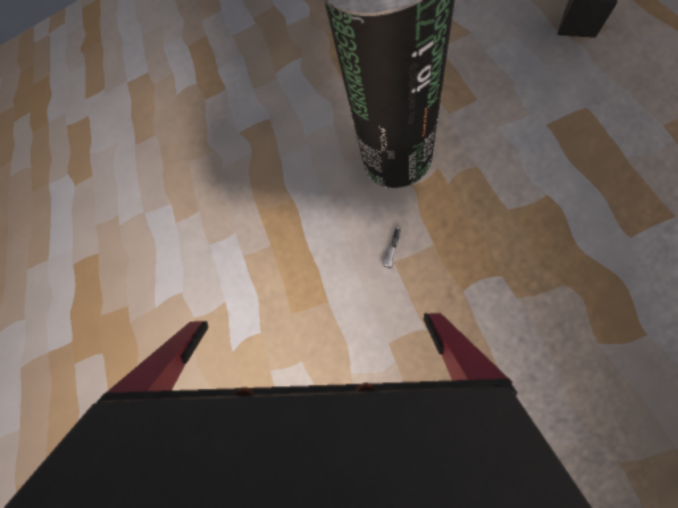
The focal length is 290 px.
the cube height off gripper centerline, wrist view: 15 centimeters up.
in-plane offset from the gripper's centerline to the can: 4 centimeters right / 10 centimeters up.
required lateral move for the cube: Right.
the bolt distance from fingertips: 10 centimeters.
